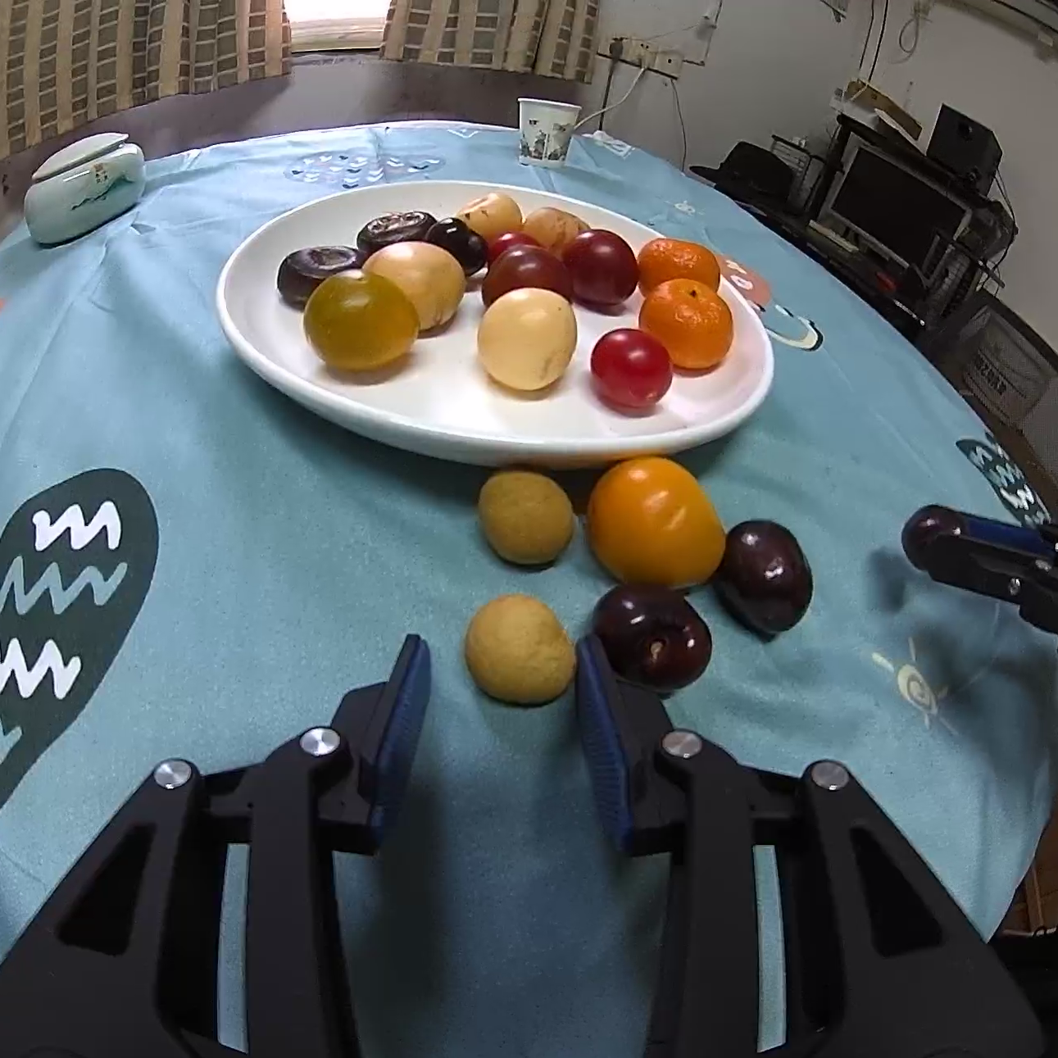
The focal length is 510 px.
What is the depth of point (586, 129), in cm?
95.5
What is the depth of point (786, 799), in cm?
6.6
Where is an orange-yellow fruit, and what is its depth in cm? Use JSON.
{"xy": [656, 522], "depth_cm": 12.8}
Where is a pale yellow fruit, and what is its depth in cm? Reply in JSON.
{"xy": [519, 649], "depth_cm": 11.0}
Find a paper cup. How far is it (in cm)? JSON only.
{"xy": [546, 143], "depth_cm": 44.3}
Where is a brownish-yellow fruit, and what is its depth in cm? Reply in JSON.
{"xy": [525, 515], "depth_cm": 13.4}
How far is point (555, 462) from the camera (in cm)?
13.8
